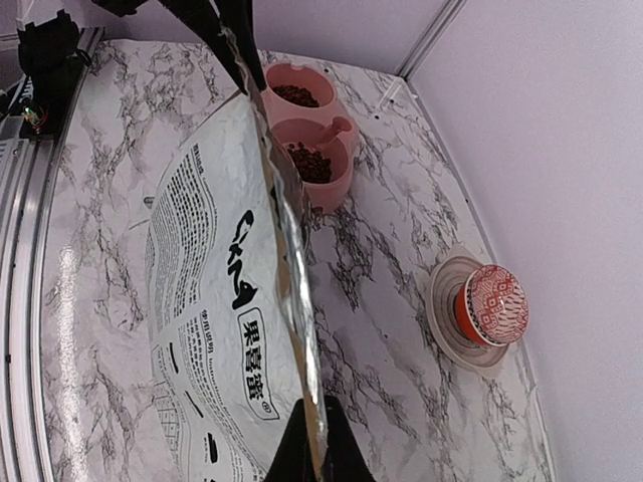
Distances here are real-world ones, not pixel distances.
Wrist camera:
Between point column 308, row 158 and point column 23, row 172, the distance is forty-two centimetres.
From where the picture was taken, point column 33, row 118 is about thirty-five centimetres away.
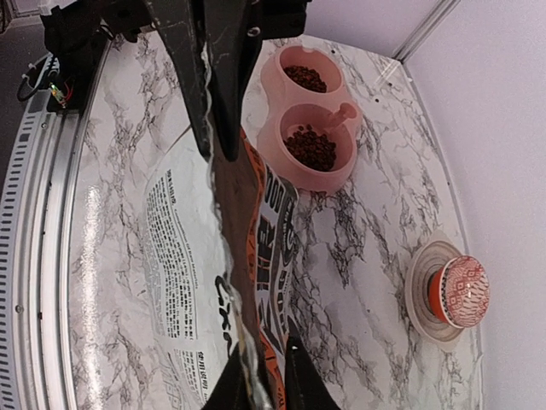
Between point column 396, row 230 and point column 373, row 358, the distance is twenty-two centimetres.
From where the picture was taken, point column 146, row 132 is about forty-one centimetres away.
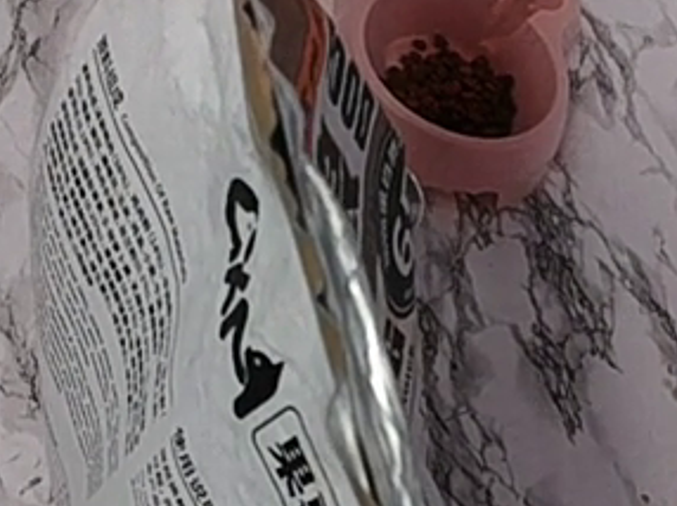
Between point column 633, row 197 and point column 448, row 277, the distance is sixteen centimetres.
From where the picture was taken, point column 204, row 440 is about fourteen centimetres away.
